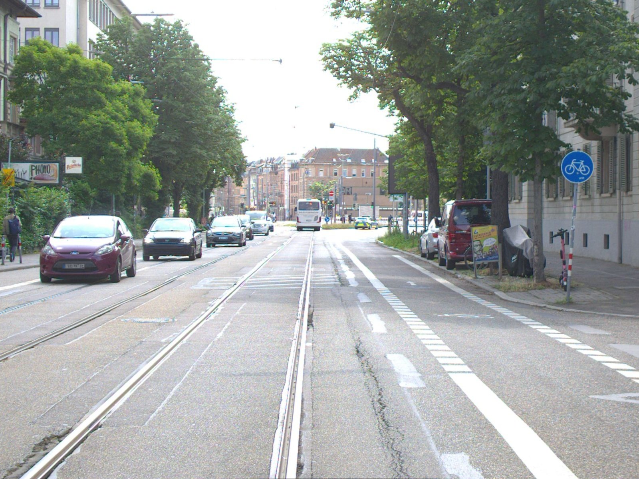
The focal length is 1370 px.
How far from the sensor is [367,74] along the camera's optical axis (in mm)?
49563

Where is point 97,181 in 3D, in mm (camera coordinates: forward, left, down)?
(66757, 10809, -2819)

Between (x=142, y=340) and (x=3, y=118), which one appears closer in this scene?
(x=142, y=340)

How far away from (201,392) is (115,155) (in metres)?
60.6

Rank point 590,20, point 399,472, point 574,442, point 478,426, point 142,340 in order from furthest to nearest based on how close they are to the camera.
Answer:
1. point 590,20
2. point 142,340
3. point 478,426
4. point 574,442
5. point 399,472

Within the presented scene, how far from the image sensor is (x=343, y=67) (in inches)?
2055

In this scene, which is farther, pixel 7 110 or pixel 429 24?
pixel 7 110

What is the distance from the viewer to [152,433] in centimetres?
942

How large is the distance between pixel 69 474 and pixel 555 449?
3.12 meters

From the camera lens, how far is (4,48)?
71.3 meters

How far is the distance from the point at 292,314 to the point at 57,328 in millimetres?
4181

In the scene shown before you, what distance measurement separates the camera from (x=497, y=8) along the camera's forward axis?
3441 centimetres

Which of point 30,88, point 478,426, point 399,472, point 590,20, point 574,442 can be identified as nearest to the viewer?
point 399,472

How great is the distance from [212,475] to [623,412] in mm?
4175

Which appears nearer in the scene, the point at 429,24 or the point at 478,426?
the point at 478,426

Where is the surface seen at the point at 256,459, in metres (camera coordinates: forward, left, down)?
(8.42, 0.39, 1.35)

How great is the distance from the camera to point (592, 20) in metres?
28.0

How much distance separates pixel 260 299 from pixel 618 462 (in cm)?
1596

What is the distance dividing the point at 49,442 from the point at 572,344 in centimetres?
874

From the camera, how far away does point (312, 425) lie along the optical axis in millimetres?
9837

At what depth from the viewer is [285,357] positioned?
1449 centimetres

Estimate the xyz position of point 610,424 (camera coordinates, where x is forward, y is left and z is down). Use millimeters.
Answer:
(10072, -2144, 1355)

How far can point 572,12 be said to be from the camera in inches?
1127
